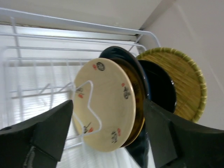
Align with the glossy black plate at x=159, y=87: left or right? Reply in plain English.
In the photo, the glossy black plate at x=159, y=87 is found to the right of the gripper.
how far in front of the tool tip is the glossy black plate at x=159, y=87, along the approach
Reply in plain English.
Along the tool axis, the glossy black plate at x=159, y=87 sits beyond the tool tip by 71 mm.
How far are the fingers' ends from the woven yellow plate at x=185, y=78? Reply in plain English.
Distance from the claw tips to the woven yellow plate at x=185, y=78 is estimated at 165 mm.
